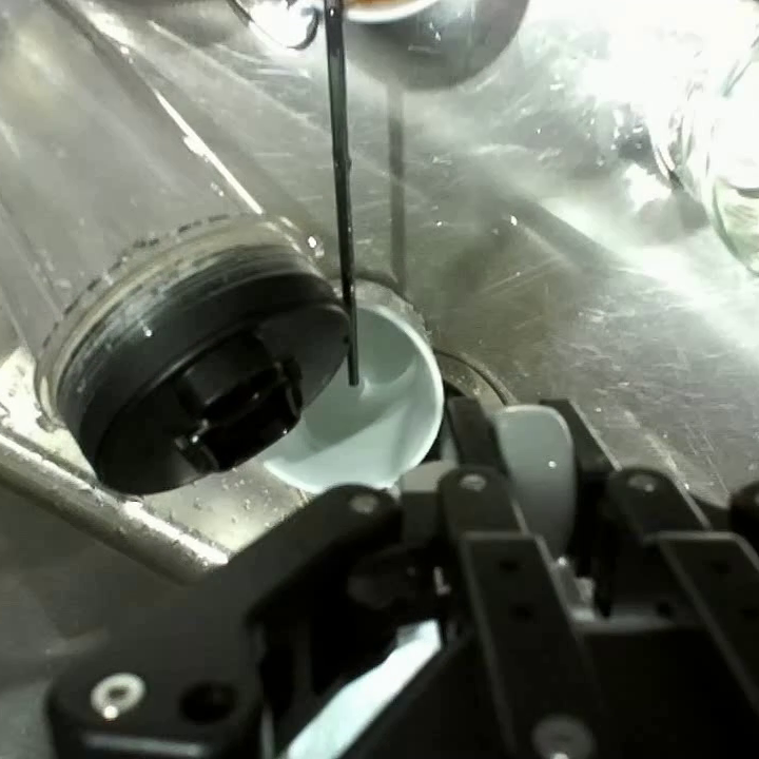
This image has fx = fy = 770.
If the black lid @ (201, 388) is towed to the left on screen, is it being pulled toward the cup @ (361, 439)?
No.
Suppose the black lid @ (201, 388) leans over sideways onto the cup @ (361, 439). Which side of the black lid @ (201, 388) should be propped, right or left, camera's view?
Right.
Would the cup @ (361, 439) need a longer hook than the black lid @ (201, 388) to pull it in to the camera?
Yes.
A shout from the camera bounces off each object. Which of the black lid @ (201, 388) or the cup @ (361, 439) sends its echo back slower?
The cup.
